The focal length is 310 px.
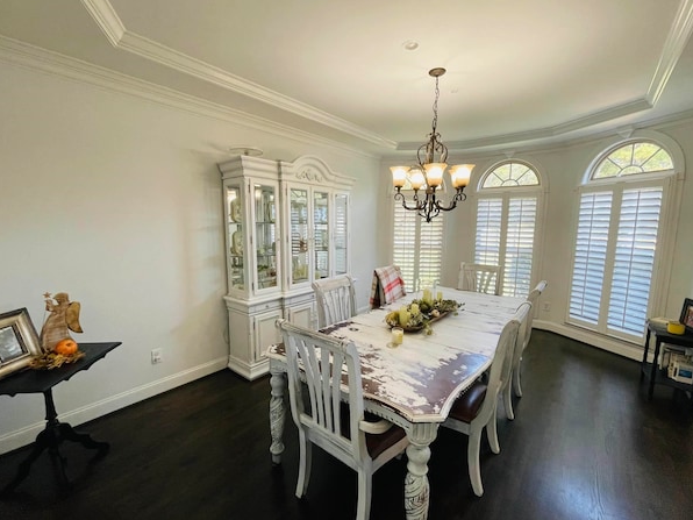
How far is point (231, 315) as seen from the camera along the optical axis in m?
3.21

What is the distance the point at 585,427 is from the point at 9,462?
4.03 meters

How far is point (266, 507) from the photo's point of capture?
1.73 meters

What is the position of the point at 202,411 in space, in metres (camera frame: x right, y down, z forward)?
(-1.19, 1.25, 2.59)

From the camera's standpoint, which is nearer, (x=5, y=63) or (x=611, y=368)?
(x=5, y=63)

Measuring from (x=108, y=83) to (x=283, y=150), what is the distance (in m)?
1.66

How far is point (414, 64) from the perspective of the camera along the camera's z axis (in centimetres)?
237

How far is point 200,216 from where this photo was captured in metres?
2.96

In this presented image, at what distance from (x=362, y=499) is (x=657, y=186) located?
4.18 metres

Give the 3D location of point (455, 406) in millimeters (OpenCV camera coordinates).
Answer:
(644, 869, 1855)

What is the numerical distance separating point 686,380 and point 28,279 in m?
5.17

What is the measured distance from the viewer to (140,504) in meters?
1.74

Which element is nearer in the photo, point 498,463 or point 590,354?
point 498,463

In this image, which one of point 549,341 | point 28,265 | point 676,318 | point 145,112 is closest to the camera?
point 28,265

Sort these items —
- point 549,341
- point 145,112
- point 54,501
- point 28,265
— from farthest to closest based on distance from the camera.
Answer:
point 549,341 → point 145,112 → point 28,265 → point 54,501

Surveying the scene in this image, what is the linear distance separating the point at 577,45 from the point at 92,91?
134 inches

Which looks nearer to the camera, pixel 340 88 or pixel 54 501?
pixel 54 501

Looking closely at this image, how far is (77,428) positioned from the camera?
2.35m

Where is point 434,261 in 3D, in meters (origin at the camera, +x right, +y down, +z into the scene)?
(1.41, 0.02, 5.04)

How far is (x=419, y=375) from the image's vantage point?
65.4 inches

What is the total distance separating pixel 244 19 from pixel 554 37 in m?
1.94

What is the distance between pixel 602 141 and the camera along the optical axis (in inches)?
149

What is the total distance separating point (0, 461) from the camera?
2.01 m
